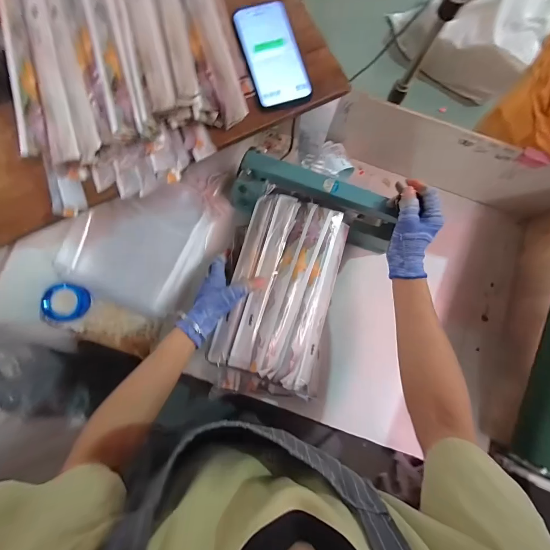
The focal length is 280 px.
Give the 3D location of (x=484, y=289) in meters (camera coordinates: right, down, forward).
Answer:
(0.403, 0.029, 0.548)

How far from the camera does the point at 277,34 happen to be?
419mm

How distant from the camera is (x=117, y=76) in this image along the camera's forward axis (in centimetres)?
35.8

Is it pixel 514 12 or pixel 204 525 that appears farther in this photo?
pixel 514 12

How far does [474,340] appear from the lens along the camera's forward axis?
0.530 metres

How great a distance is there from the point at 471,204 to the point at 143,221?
2.095ft

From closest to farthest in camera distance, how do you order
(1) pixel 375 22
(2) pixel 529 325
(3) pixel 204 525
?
(3) pixel 204 525 → (2) pixel 529 325 → (1) pixel 375 22

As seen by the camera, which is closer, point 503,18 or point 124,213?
point 124,213

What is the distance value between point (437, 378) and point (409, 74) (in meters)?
0.701

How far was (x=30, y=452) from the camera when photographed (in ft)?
1.822

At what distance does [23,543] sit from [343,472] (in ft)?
0.817

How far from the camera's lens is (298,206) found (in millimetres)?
456

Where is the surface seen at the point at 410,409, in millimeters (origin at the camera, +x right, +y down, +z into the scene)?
(174, 173, 363)

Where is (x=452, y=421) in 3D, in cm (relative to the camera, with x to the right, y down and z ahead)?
(19.7, 16.4, 31.5)

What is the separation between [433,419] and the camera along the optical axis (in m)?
0.329

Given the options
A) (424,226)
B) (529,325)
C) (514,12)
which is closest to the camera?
(424,226)

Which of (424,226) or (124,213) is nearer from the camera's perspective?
(424,226)

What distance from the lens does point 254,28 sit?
0.418m

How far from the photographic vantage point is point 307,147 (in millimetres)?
490

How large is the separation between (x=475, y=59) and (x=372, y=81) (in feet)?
1.197

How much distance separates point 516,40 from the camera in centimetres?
104.2

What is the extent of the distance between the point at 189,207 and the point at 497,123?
633 mm

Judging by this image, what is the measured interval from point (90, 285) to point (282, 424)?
0.431m
